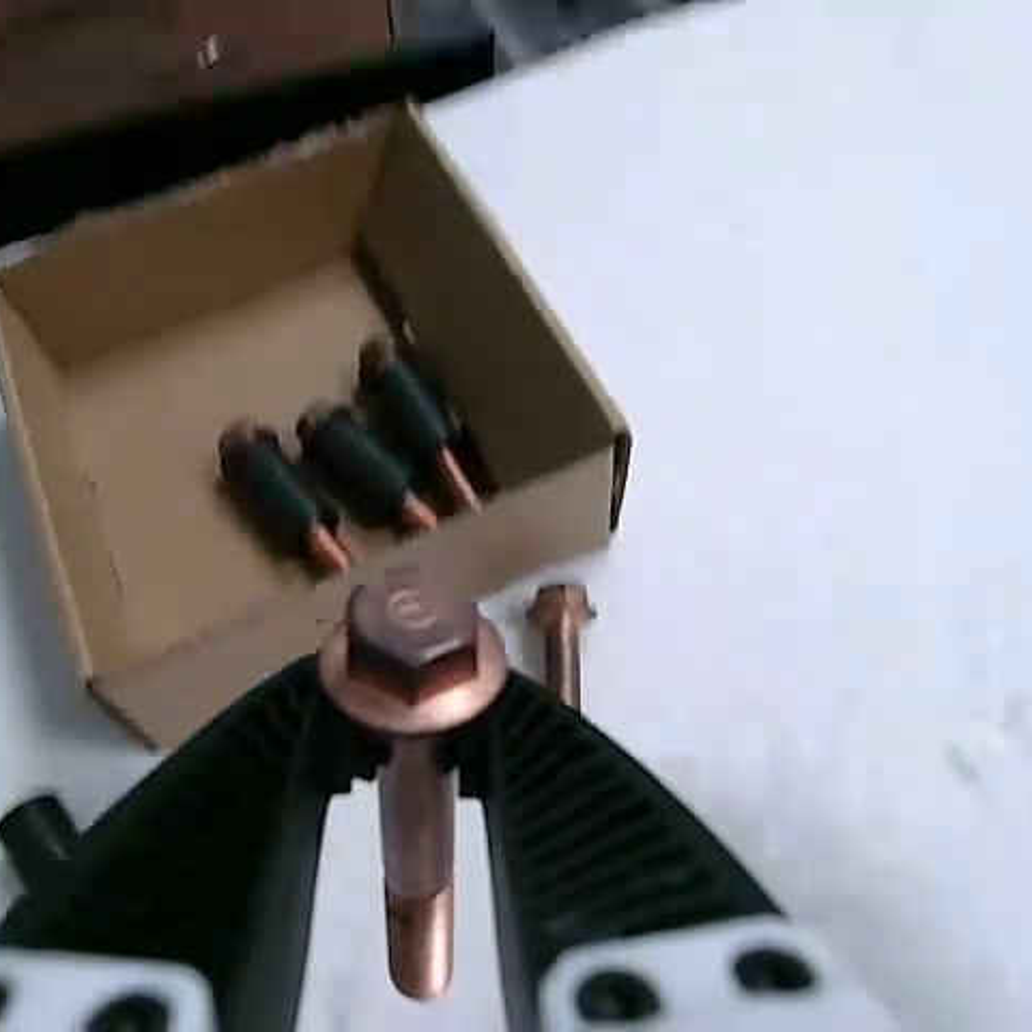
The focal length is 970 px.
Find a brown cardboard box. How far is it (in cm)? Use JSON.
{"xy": [207, 306], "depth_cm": 36.7}
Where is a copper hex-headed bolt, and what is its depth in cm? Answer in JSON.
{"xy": [562, 611], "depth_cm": 27.7}
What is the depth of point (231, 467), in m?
0.313
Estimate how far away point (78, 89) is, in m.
1.119
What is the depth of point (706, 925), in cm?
8.1
